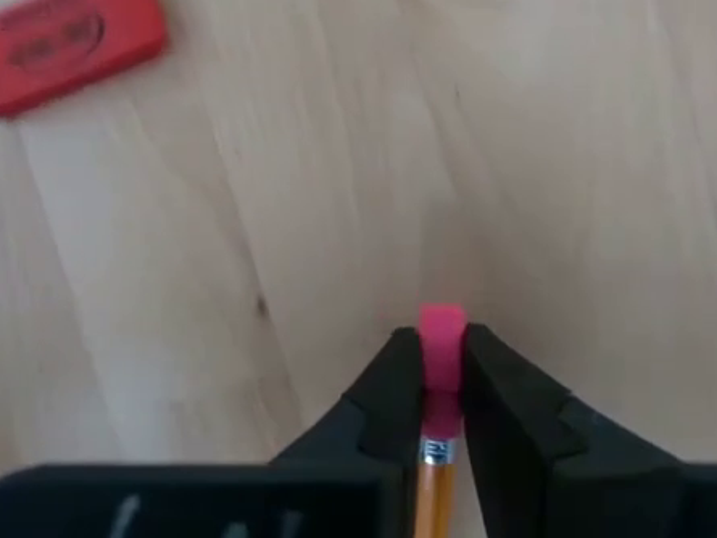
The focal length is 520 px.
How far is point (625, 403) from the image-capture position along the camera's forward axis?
0.342 feet

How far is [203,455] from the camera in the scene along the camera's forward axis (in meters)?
0.13

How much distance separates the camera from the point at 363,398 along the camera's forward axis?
0.07m

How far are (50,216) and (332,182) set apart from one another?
7.2cm

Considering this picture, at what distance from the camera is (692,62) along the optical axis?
0.10 m

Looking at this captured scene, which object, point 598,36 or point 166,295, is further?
point 166,295

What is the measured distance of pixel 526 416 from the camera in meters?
0.07

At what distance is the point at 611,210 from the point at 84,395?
0.428 ft

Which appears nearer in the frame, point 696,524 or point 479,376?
point 696,524

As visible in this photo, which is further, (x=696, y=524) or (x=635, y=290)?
(x=635, y=290)

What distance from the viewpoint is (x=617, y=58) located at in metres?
0.10

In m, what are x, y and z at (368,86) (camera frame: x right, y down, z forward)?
(0.002, -0.039, 0.110)

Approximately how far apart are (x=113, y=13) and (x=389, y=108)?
0.213 feet

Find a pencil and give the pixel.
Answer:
(437, 464)

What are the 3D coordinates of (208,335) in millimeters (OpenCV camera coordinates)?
(-35, 16, 125)

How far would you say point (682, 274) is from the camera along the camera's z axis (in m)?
0.10

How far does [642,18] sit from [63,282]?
0.466 ft

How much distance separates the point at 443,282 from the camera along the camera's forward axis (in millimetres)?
111
